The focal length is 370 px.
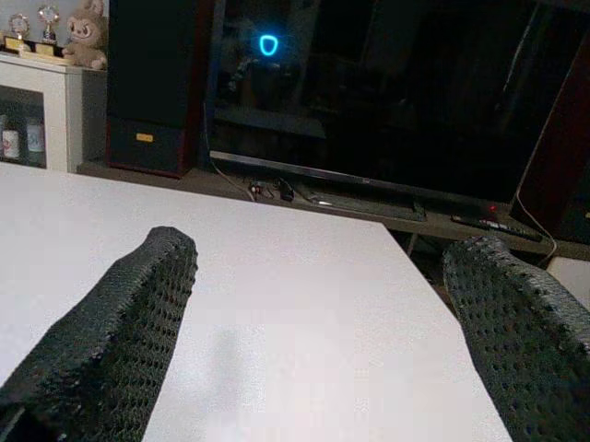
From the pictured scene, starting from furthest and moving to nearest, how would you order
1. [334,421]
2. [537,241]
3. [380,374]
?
[537,241] > [380,374] > [334,421]

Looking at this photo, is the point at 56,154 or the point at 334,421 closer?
the point at 334,421

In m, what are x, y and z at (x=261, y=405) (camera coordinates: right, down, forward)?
(-0.025, 0.144, 0.281)

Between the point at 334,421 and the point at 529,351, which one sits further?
the point at 334,421

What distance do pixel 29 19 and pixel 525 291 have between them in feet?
5.105

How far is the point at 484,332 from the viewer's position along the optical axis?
0.086 metres

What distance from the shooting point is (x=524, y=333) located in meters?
0.072

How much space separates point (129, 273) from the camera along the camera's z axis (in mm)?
72

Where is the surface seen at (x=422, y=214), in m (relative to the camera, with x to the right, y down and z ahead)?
(0.420, -0.005, 1.219)

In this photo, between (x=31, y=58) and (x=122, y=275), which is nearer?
(x=122, y=275)

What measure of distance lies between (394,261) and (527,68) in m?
0.955

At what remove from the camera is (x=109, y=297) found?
0.216ft

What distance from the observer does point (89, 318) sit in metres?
0.062

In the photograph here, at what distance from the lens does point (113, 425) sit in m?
0.061

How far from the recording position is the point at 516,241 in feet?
3.933

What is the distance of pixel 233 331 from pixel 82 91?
101.4cm

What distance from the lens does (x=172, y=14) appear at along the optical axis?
0.958m

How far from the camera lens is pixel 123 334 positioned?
6.2cm

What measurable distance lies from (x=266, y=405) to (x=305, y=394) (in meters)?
0.034

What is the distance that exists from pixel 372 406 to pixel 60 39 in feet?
4.693

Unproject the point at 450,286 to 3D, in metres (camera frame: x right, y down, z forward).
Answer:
(0.042, 0.019, 0.101)

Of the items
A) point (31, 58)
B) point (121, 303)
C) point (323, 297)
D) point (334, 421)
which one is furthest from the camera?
point (31, 58)
